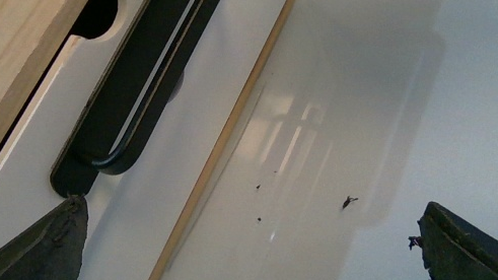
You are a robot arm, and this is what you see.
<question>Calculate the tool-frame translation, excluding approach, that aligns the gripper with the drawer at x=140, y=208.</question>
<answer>You'd move 2.5 inches to the left and 5.2 inches down.</answer>
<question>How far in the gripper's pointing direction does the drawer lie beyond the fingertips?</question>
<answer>Around 6.0 inches to go.</answer>
